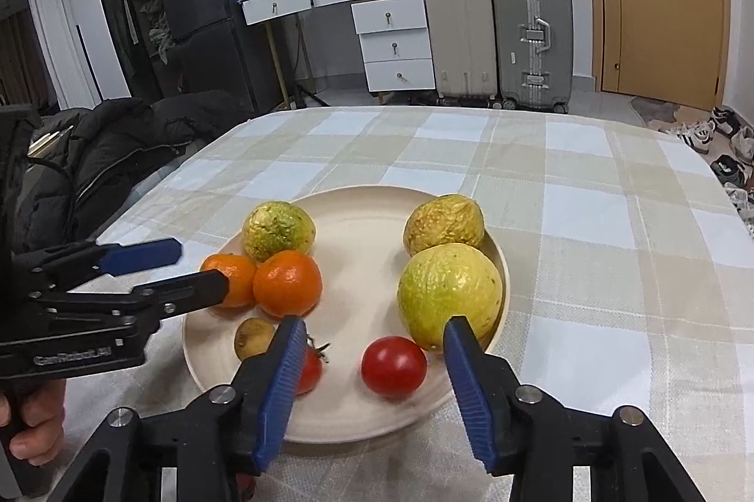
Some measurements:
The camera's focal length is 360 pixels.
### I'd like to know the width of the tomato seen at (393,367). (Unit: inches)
1.2

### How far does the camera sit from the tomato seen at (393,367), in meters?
0.156

